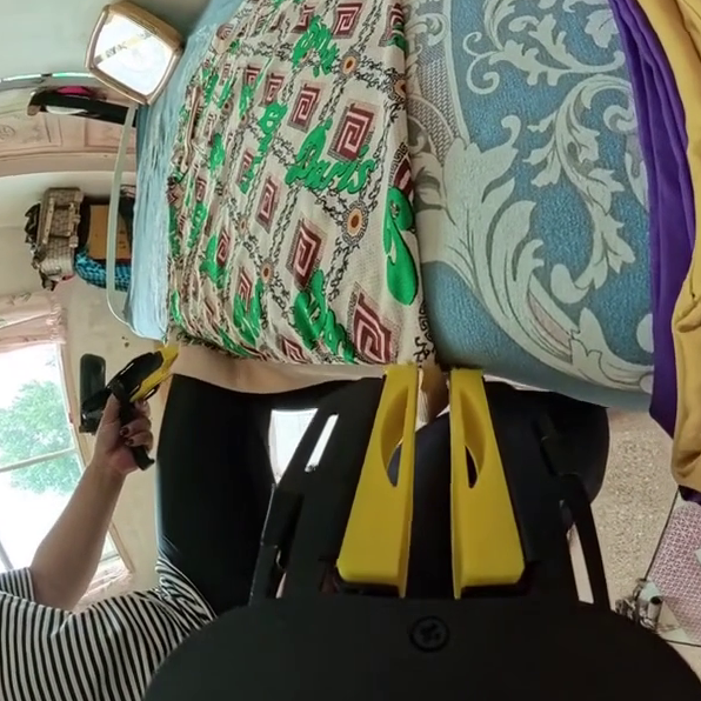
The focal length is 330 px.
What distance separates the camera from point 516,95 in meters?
0.12

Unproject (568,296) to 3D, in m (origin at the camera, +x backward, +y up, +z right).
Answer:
(-0.117, 0.025, 0.090)

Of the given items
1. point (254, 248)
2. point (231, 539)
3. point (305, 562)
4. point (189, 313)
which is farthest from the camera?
point (189, 313)

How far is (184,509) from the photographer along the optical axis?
0.40 meters

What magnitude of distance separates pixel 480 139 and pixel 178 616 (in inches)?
21.41

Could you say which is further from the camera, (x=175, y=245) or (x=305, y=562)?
(x=175, y=245)

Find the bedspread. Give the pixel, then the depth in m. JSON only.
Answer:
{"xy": [533, 159], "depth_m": 0.123}

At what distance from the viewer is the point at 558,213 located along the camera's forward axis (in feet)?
0.38

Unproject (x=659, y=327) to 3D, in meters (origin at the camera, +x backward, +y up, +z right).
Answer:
(-0.084, 0.012, 0.110)

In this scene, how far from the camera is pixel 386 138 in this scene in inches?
7.21

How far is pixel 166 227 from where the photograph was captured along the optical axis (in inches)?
27.70

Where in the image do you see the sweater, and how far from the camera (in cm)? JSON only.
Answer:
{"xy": [298, 171], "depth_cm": 25.9}

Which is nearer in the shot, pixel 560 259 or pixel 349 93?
pixel 560 259

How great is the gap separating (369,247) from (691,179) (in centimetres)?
16.7

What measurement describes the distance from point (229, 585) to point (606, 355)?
460 mm

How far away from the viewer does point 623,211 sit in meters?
0.10

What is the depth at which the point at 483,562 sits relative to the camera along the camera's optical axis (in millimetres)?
53

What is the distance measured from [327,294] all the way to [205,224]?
0.32 meters

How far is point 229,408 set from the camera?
0.48m
